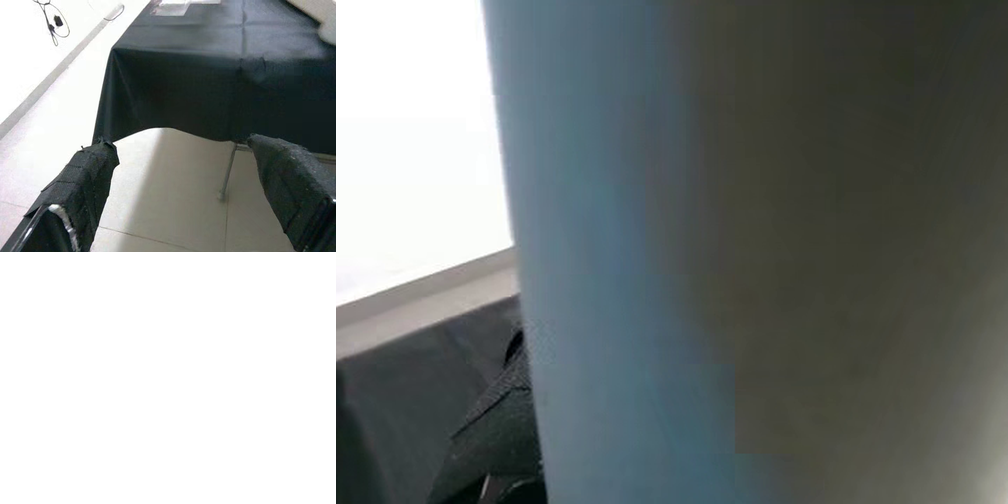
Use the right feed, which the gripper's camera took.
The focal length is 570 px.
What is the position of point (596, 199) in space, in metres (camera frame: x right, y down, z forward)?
(-0.007, -0.005, 0.051)

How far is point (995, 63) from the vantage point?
0.047 meters

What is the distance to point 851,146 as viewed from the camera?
0.158 feet

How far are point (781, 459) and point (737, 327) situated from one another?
0.046ft

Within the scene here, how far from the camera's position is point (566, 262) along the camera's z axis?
0.184 ft

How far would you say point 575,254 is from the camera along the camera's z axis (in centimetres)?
5.4

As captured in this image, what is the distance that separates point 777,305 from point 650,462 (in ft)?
0.072

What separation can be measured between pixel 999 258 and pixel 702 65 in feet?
0.100

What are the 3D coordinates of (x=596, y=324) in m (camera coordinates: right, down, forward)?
(-0.007, 0.007, 0.054)

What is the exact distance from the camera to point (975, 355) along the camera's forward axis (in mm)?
51

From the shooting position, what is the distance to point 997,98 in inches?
1.91

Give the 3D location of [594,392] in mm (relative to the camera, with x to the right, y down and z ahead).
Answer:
(-8, 14, 57)

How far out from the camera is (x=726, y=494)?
0.055 meters

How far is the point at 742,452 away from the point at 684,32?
0.038 meters

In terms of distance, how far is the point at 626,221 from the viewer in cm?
5.1

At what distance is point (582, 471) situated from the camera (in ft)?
0.205

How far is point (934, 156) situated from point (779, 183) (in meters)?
0.013

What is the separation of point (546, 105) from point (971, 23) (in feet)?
0.119
